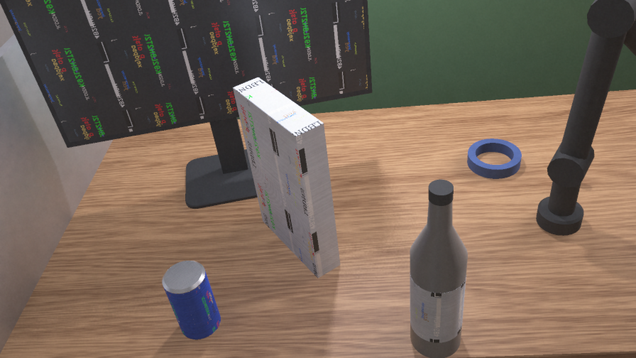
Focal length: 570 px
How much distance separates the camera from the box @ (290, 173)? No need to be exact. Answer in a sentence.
It's 89 centimeters away.
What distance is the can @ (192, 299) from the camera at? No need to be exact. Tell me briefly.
Depth: 86 centimeters.
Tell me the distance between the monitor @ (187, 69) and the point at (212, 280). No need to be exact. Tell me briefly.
Straight line: 39 centimeters.
